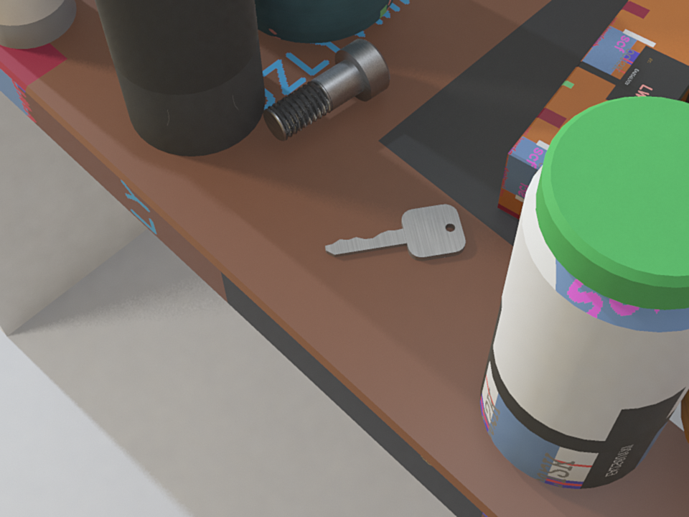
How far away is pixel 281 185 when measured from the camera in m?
0.44

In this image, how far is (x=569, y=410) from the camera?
0.31 metres

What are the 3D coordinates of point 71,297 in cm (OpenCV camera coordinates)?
(-30.9, 4.4, 120.1)

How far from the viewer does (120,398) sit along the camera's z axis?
113.5 centimetres

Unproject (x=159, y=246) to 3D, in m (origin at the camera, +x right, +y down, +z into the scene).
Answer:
(-0.215, -0.014, 1.235)

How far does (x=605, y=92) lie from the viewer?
1.360 feet

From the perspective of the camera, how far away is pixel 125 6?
377mm

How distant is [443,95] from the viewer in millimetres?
464

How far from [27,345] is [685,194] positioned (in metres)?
1.01

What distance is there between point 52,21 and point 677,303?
0.33 metres

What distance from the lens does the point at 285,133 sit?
436mm

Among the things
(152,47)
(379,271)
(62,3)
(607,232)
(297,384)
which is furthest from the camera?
(297,384)

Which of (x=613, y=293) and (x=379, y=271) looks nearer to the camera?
(x=613, y=293)

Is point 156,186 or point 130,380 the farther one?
point 130,380

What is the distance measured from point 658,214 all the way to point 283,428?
0.89 meters

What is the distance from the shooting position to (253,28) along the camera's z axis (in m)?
0.42

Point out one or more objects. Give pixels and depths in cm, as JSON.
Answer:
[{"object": "jar", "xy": [596, 299], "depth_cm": 26.6}]

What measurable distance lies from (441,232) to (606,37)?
0.10 metres
